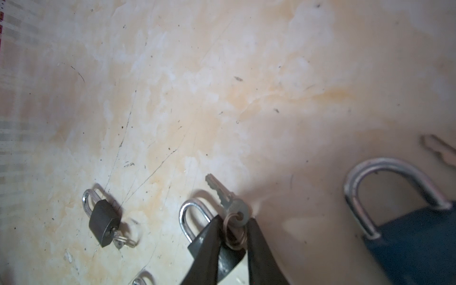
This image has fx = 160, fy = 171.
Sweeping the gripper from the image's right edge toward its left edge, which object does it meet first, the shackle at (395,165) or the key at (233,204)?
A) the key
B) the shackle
B) the shackle
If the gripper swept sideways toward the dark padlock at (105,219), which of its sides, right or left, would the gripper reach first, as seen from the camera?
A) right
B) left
A) right
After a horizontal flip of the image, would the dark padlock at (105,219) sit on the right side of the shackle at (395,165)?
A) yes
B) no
A) yes
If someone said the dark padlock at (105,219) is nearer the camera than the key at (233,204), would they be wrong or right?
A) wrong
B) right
A) wrong
